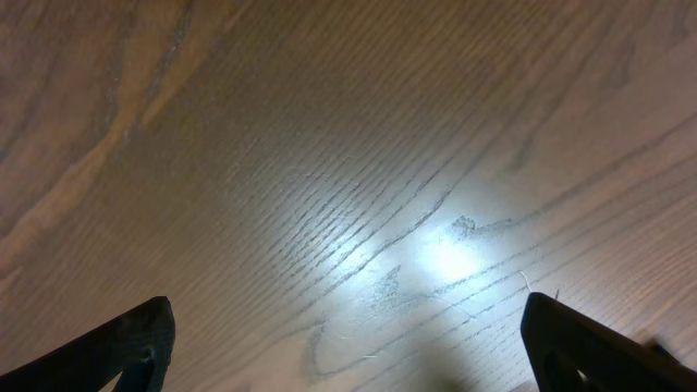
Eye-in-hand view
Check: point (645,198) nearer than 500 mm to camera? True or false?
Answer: true
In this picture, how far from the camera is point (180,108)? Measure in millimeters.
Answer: About 207 mm from the camera.
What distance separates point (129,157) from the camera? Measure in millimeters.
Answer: Maybe 217 mm.
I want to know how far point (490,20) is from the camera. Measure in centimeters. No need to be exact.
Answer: It's 19 cm away.
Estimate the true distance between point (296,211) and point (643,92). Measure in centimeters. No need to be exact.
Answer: I get 22 cm.
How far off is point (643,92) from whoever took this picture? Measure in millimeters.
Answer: The camera is 210 mm from point (643,92).
